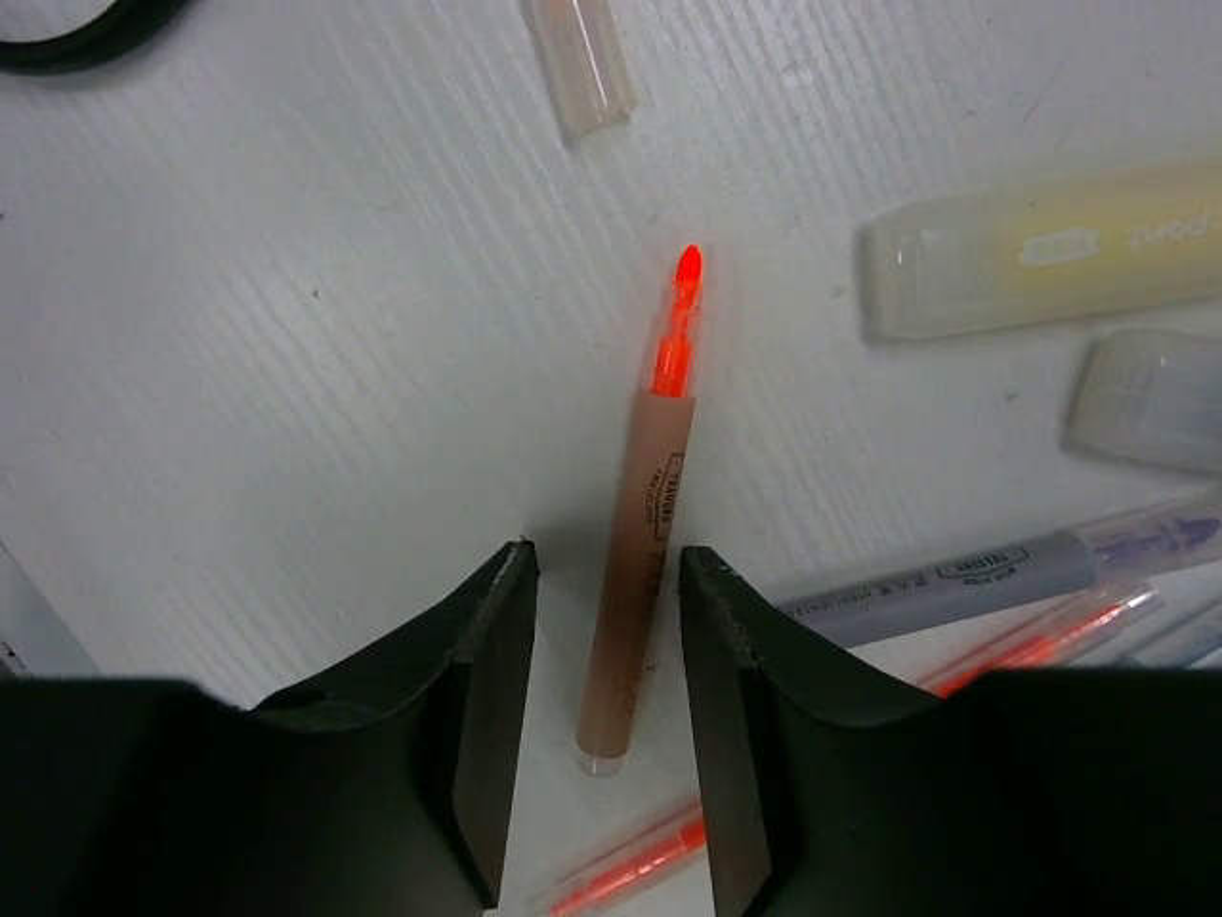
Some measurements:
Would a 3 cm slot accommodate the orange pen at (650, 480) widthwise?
yes

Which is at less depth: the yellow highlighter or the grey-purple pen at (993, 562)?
yellow highlighter

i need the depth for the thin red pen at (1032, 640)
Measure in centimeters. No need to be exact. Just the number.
15

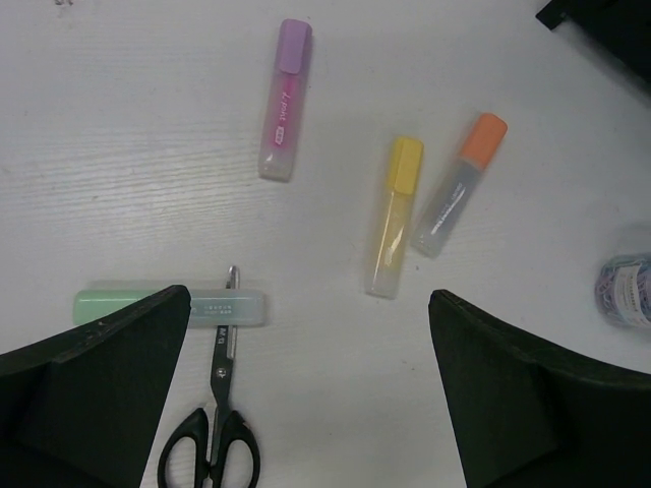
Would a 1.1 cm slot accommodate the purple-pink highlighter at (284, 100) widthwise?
no

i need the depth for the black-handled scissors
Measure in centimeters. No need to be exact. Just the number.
26

